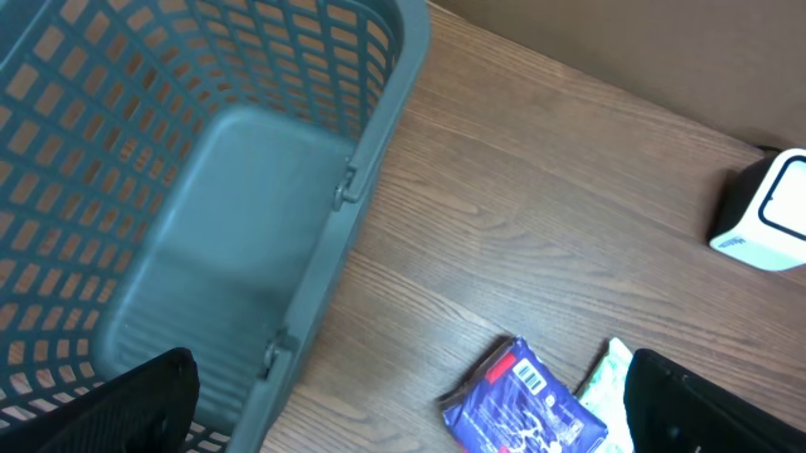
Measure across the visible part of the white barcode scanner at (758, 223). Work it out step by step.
Physical size: about 12.9 cm
Opposite edges: (758, 162), (758, 267)
Size in the image = 267 - 162 = 105 px
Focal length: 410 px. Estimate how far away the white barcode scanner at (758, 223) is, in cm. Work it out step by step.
Distance = focal length * physical size / size in the image = 410 * 12.9 / 105 = 50.4 cm
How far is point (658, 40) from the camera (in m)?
0.498
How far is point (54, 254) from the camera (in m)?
0.379
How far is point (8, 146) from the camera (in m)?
0.297
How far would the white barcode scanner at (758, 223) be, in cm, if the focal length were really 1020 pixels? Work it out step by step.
Distance = focal length * physical size / size in the image = 1020 * 12.9 / 105 = 125.3 cm
